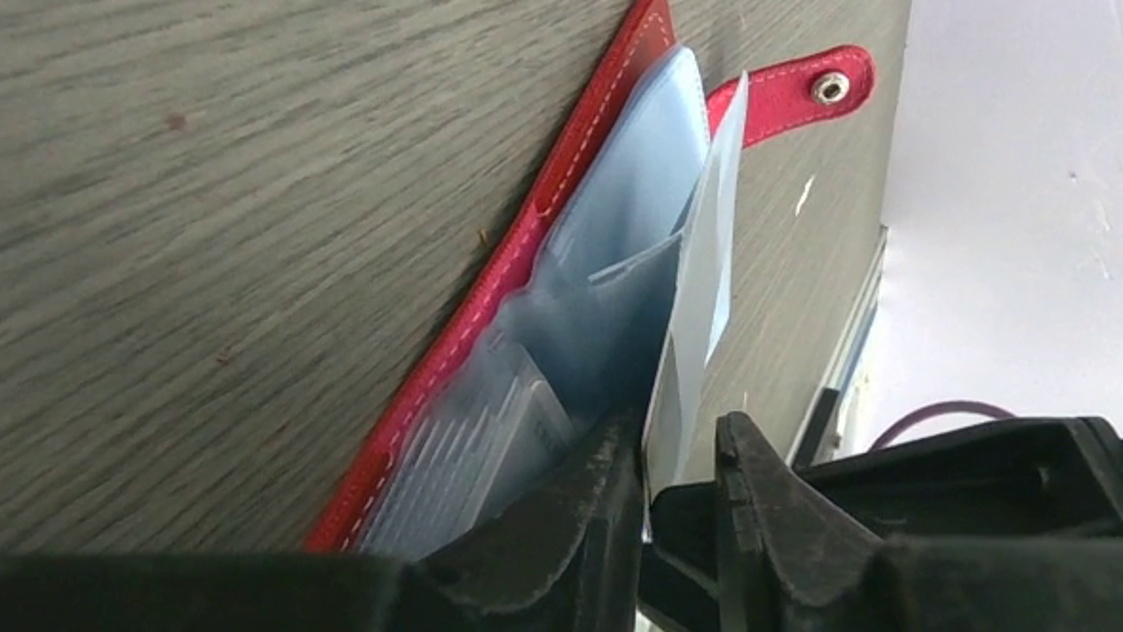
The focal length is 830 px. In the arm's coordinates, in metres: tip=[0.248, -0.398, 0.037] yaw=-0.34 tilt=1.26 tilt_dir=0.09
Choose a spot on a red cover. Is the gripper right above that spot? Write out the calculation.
Red cover: at (785, 107)
Spot straight below the gripper: (672, 419)
Offset right in the picture: about 0.085 m
Offset up in the picture: about 0.039 m
Picture right, in the arm's axes = (cos(yaw), sin(yaw)) = (cos(-0.34), sin(-0.34)) = (0.943, -0.333)
Picture up, in the arm's axes = (-sin(yaw), cos(yaw)) = (0.333, 0.943)
Move = offset right * picture right + offset up * picture up = 0.085 * (0.943, -0.333) + 0.039 * (0.333, 0.943) = (0.093, 0.008) m
Goal = tip + move = (0.248, -0.398) + (0.093, 0.008) = (0.341, -0.390) m
Length of the move = sqrt(0.093^2 + 0.008^2) = 0.093 m
Lined up (within 0.02 m)? 0.093 >= 0.02, so no
